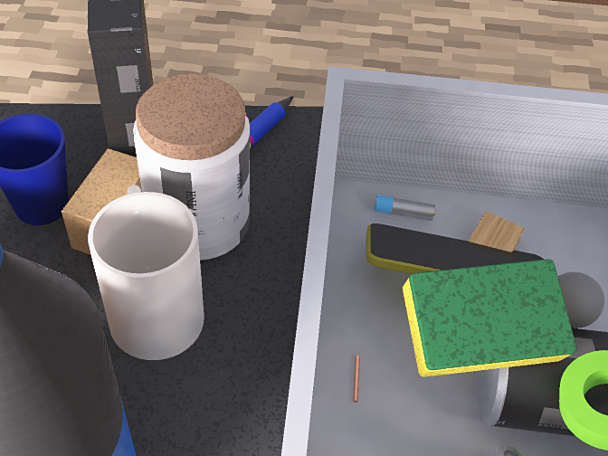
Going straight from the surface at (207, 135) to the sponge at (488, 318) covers 22.9 cm.
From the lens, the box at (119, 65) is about 61.7 cm away.
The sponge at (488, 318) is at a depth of 52.4 cm.
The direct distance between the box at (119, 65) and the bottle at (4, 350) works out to 35.0 cm.
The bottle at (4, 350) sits 31.4 cm from the camera.
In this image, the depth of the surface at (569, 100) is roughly 64.2 cm.
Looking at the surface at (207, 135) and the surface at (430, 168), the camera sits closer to the surface at (207, 135).
